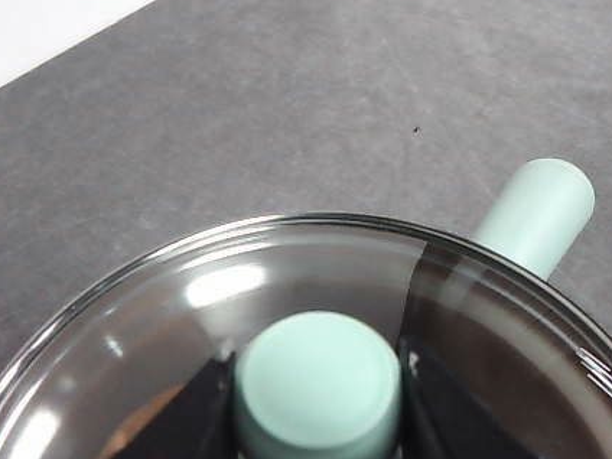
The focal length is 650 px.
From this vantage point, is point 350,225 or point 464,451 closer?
point 464,451

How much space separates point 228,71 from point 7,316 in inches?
9.76

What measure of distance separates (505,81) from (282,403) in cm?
42.9

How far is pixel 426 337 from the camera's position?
0.188m

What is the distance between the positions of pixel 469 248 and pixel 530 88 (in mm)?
330

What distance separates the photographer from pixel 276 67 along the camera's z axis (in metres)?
0.508

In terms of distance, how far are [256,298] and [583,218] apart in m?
0.128

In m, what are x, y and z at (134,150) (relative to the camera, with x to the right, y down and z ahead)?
(-0.116, -0.053, 0.444)

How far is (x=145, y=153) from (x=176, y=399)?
36.1 centimetres

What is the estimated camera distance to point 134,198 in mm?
412

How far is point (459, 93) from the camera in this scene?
1.564ft

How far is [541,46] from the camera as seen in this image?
51.4cm

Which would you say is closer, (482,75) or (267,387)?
(267,387)

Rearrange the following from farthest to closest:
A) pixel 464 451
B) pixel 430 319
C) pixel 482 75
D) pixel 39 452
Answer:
pixel 482 75, pixel 430 319, pixel 39 452, pixel 464 451

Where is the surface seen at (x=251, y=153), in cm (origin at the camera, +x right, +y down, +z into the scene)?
(-3.6, -5.1, 43.9)

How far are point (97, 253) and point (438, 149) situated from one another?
0.741 ft

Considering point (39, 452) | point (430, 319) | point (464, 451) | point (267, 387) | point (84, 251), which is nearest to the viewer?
point (464, 451)

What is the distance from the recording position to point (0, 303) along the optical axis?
35.9 cm

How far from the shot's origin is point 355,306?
196 millimetres

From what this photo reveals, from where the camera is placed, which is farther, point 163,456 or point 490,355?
point 490,355

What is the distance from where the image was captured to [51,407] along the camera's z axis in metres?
0.167

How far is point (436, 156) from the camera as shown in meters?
0.430

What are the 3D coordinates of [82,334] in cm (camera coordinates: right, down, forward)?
(-5.9, 2.8, 17.5)
